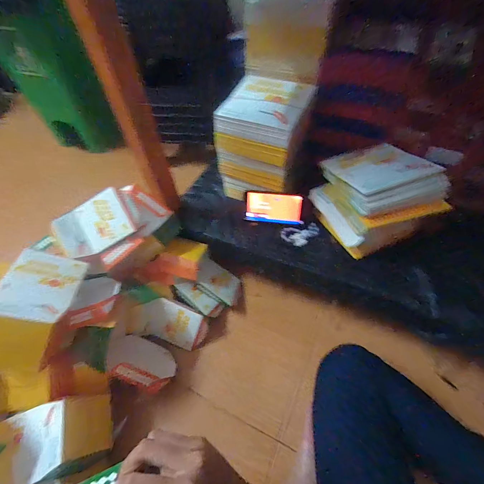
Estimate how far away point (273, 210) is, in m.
0.667
